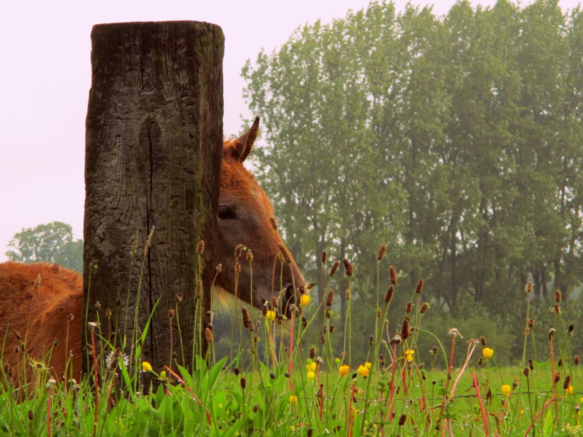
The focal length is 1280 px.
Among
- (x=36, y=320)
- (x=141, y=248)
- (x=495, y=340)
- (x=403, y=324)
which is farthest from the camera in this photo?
(x=495, y=340)

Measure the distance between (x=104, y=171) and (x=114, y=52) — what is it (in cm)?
72

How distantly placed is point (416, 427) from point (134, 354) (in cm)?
205

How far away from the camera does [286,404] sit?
5805 millimetres

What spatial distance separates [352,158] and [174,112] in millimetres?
56013

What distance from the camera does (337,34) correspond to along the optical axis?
66506 millimetres

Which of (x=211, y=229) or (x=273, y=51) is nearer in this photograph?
(x=211, y=229)

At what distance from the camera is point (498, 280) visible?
71.2m

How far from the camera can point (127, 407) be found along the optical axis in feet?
18.1

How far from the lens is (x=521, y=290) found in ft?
239

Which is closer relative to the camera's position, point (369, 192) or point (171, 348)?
point (171, 348)

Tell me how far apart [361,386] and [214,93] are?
2585mm

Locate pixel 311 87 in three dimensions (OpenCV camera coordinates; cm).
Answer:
(103, -662, 6456)

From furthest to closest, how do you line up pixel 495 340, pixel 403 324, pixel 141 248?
1. pixel 495 340
2. pixel 141 248
3. pixel 403 324

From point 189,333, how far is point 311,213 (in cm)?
5609

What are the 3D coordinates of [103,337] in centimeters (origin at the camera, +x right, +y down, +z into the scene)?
(-108, 69, 739)

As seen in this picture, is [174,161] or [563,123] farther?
[563,123]

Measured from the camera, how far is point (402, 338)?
4755 mm

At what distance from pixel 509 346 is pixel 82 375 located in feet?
191

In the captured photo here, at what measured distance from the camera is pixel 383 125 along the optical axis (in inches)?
2754

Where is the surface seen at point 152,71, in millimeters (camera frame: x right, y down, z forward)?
(-811, -862, 7483)

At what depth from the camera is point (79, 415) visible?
4.83 meters

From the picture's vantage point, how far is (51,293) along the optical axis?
10.4m
